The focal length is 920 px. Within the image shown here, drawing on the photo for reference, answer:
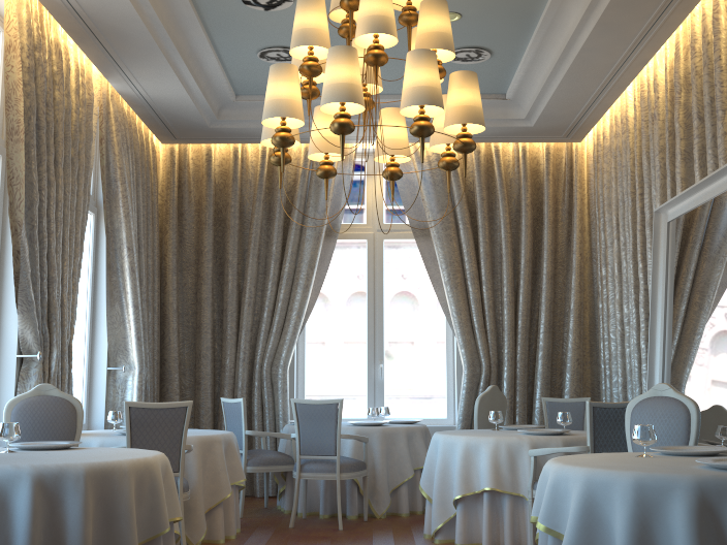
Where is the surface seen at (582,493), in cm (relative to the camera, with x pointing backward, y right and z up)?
(-422, 100, -101)

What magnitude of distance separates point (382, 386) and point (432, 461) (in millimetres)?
3323

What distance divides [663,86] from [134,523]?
19.7 feet

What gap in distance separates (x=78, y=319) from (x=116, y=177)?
1.56 metres

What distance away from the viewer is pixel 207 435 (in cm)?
731

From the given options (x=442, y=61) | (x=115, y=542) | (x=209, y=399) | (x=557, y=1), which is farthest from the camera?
(x=209, y=399)

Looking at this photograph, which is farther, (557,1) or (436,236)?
(436,236)

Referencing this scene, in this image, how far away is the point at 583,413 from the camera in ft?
29.6

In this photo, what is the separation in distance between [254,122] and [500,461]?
494 cm

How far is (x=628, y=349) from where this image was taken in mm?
9235

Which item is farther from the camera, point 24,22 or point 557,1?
point 557,1

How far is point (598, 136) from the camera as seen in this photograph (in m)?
10.2

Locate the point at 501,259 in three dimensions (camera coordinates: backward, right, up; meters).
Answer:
(-10.69, 1.61, 0.15)

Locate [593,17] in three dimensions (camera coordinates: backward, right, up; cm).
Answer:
(-721, 182, 203)

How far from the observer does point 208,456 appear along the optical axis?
7.25 meters

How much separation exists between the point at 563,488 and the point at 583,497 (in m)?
0.20

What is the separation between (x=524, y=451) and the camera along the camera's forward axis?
6.92 meters

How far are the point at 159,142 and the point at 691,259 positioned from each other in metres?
6.66

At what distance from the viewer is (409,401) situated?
1720 centimetres

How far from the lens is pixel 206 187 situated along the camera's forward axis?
10.7 meters

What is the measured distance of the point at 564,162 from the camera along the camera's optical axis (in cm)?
1093

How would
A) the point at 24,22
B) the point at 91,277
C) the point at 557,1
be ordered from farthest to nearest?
the point at 91,277, the point at 557,1, the point at 24,22
